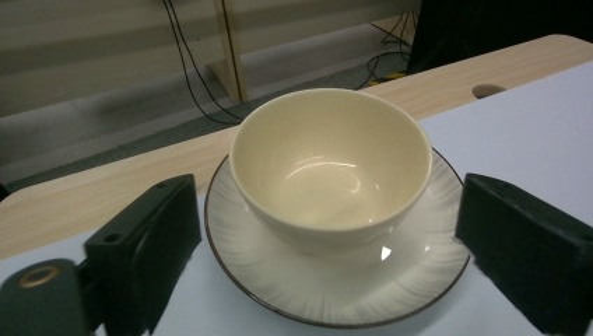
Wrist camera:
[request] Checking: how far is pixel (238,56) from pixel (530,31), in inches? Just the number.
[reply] 41.0
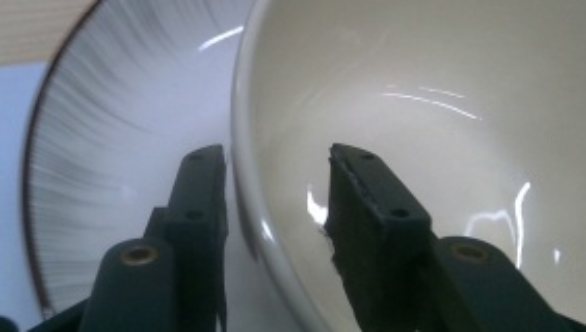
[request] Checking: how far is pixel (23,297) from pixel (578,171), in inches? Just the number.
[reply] 6.3
